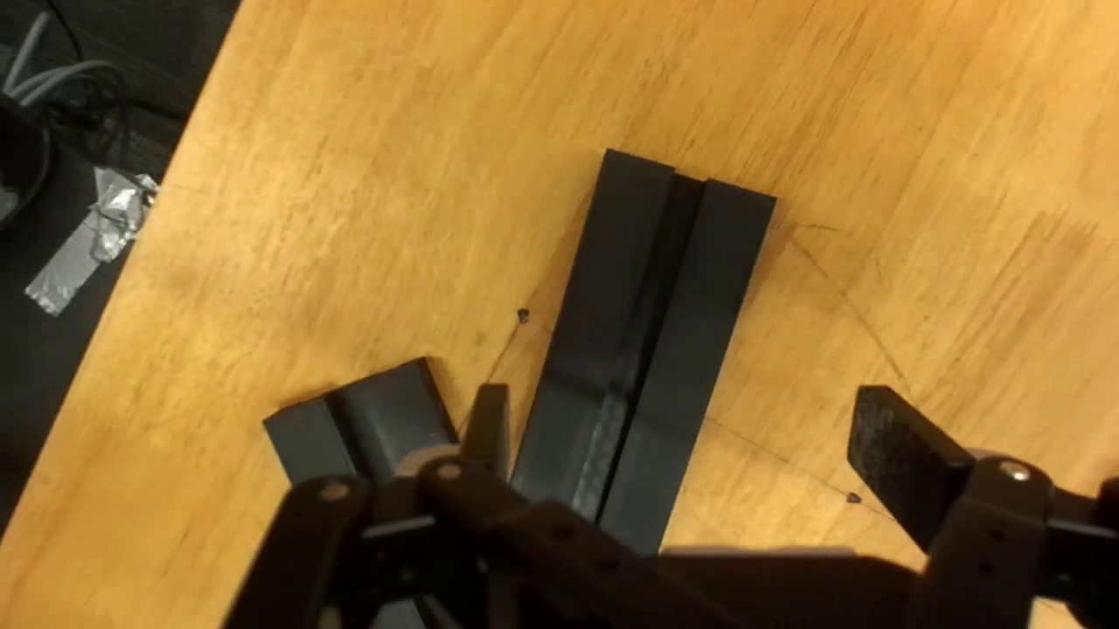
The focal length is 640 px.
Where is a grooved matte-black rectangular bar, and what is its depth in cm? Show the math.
Location: (736, 210)
Endpoints: (652, 358), (716, 378)
Apparent size = √((716 − 652)² + (378 − 358)²) = 67 px
True size ≈ 2.5 cm
Depth = focal length × true size / apparent size = 640 × 2.5 / 67 = 23.9 cm
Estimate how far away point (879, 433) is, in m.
0.146
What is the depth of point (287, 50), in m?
0.236
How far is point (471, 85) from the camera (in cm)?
23.8
